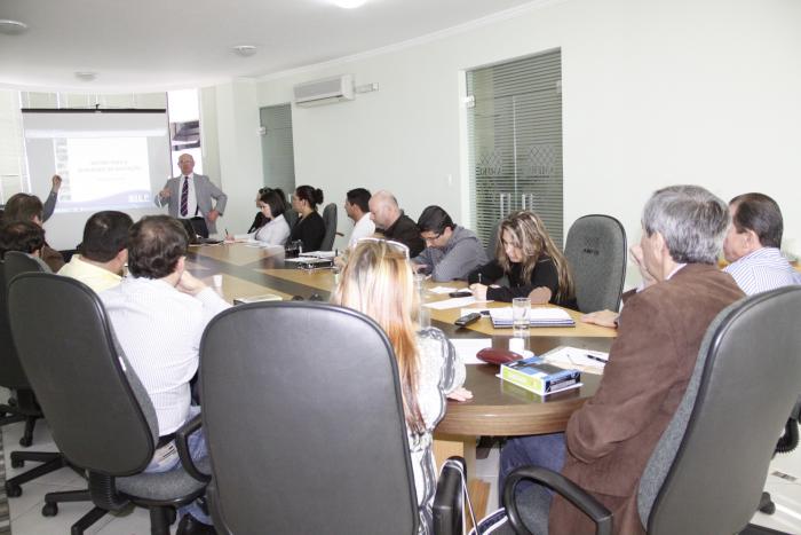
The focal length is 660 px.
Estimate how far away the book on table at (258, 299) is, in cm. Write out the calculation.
Edges: (233, 301), (281, 296)
Real span parallel to the image plane: about 23.8 cm
Span in the image = sqrt((281 - 233)^2 + (301 - 296)^2) = 48 px
Depth = focal length * real span / span in the image = 660 * 23.8 / 48 = 327.2 cm
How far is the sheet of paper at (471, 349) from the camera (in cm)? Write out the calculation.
Edges: (451, 343), (492, 343)
Real span parallel to the image plane: about 13.6 cm
Span in the image = 492 - 451 = 41 px
Depth = focal length * real span / span in the image = 660 * 13.6 / 41 = 218.9 cm
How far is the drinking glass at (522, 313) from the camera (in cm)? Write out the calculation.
Edges: (520, 297), (520, 330)
Real span parallel to the image plane: about 11.7 cm
Span in the image = 330 - 297 = 33 px
Depth = focal length * real span / span in the image = 660 * 11.7 / 33 = 234.0 cm
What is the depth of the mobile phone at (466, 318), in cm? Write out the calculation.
Edges: (454, 325), (481, 313)
Real span parallel to the image plane: about 11.1 cm
Span in the image = sqrt((481 - 454)^2 + (325 - 313)^2) = 30 px
Depth = focal length * real span / span in the image = 660 * 11.1 / 30 = 244.2 cm
